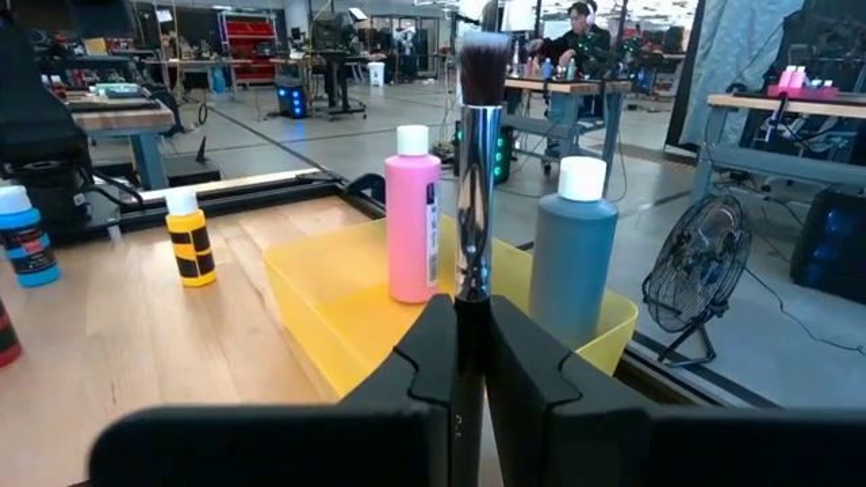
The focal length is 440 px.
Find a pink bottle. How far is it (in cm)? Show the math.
Position in the image: (413, 218)
Edges: (386, 214), (439, 214)
Apparent span = 439 - 386 = 53 px
True span ~ 4.7 cm
Distance from the camera = focal length * true span / apparent span = 440 * 4.7 / 53 = 39.0 cm
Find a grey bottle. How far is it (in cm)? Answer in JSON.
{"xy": [571, 257], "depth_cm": 22.8}
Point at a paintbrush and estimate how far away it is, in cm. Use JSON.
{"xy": [472, 191], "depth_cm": 9.3}
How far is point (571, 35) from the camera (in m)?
3.326
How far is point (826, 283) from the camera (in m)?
2.118
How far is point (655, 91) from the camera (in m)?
5.474
